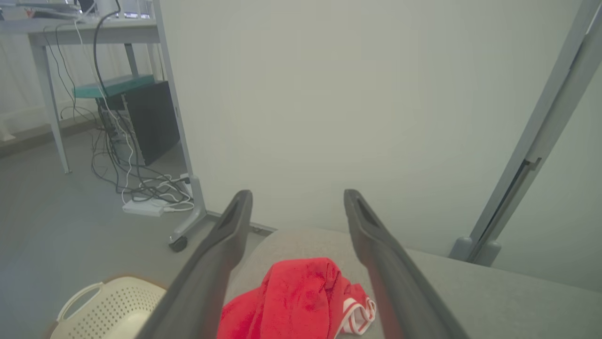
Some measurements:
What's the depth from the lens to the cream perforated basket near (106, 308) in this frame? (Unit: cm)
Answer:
60.6 centimeters.
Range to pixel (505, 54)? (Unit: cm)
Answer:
44.4 centimeters.
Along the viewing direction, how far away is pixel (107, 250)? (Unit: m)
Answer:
0.887 meters.
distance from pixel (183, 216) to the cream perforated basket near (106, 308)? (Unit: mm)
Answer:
506 millimeters.
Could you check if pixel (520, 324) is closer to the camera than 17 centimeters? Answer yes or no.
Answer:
No.
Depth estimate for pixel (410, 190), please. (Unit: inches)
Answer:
25.6 inches.
